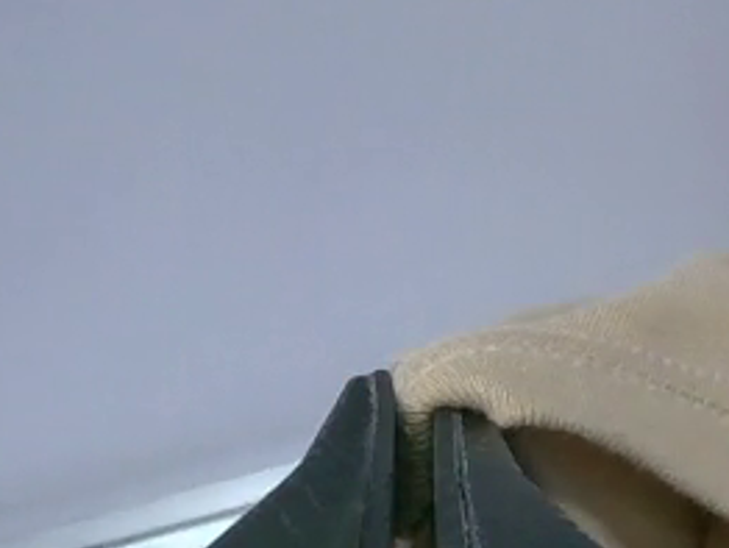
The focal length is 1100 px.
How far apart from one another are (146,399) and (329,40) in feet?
0.89

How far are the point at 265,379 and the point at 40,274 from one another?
14.0cm

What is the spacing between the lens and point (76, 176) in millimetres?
486

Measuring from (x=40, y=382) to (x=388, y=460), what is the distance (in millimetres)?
526

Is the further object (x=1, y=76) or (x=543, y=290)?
(x=543, y=290)

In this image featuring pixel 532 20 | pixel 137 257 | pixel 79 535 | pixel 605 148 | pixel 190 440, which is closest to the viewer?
pixel 532 20

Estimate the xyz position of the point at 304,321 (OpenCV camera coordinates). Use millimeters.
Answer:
(-31, 25, 573)

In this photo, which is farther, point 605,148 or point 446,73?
point 605,148

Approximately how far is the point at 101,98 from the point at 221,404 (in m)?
0.23

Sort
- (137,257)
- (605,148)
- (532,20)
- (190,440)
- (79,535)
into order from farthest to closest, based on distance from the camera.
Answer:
1. (79,535)
2. (190,440)
3. (137,257)
4. (605,148)
5. (532,20)

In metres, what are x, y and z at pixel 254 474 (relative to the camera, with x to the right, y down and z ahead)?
(-0.069, 0.126, 0.694)

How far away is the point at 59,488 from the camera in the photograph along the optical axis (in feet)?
2.28

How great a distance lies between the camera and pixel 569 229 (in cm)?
52.7

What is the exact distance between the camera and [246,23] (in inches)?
16.80

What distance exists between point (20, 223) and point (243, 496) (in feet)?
0.84

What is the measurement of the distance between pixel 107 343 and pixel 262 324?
0.08m

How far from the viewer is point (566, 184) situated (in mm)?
504

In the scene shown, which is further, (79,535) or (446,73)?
(79,535)

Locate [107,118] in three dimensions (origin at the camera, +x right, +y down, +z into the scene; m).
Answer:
(-0.107, -0.065, 0.462)

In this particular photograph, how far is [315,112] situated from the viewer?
46.3 cm

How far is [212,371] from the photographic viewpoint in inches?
23.76

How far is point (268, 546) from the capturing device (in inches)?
3.47

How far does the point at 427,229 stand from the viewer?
52.2cm
